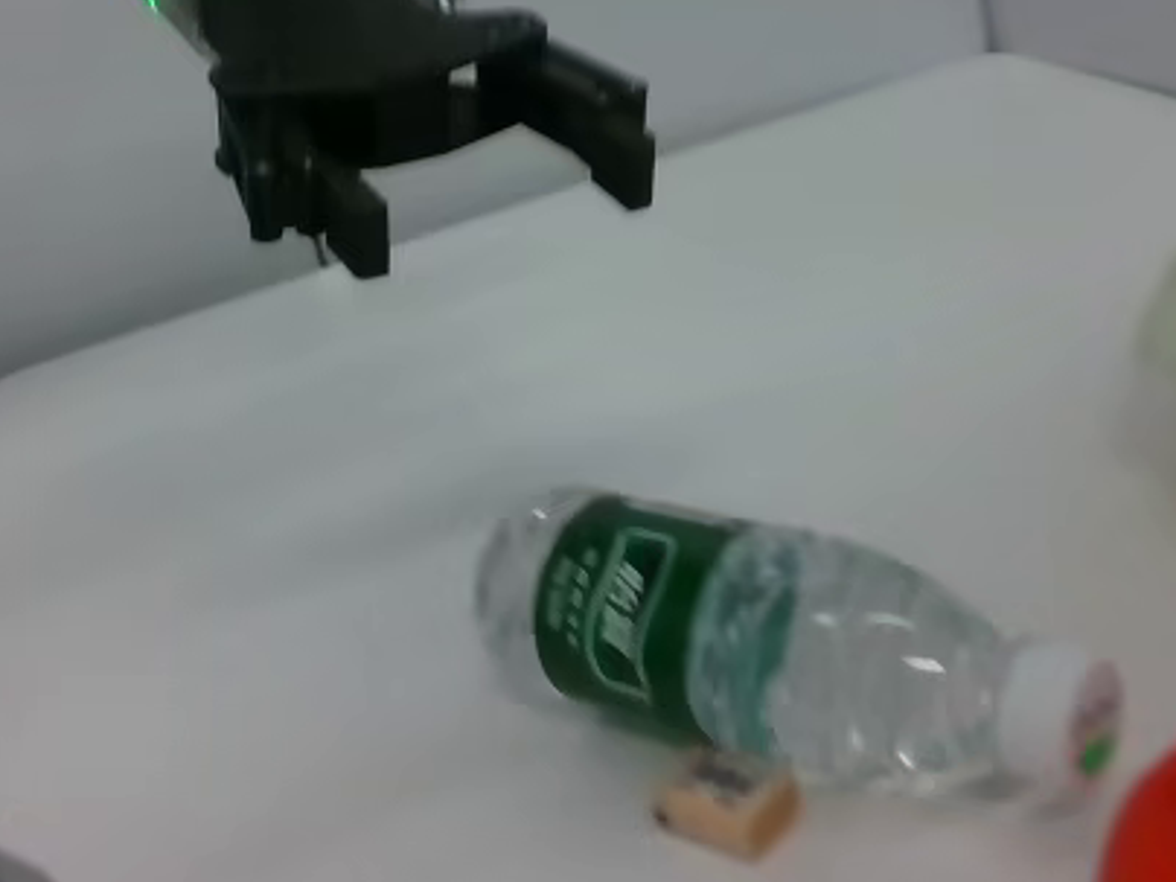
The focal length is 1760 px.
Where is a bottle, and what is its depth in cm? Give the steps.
Pixel: (801, 650)
Edge pixels: (485, 555), (1113, 752)
Apparent size = sqrt((1113 - 485)^2 + (752 - 555)^2) = 658 px
Physical size: about 18.1 cm
Distance = focal length * physical size / apparent size = 1760 * 18.1 / 658 = 48.4 cm
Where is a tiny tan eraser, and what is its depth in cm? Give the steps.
Pixel: (732, 804)
Edge pixels: (670, 783), (792, 823)
Apparent size = sqrt((792 - 670)^2 + (823 - 783)^2) = 128 px
Physical size: about 3.2 cm
Distance = focal length * physical size / apparent size = 1760 * 3.2 / 128 = 44.0 cm
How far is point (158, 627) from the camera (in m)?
0.621
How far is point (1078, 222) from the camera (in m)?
0.769
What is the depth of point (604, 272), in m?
0.845
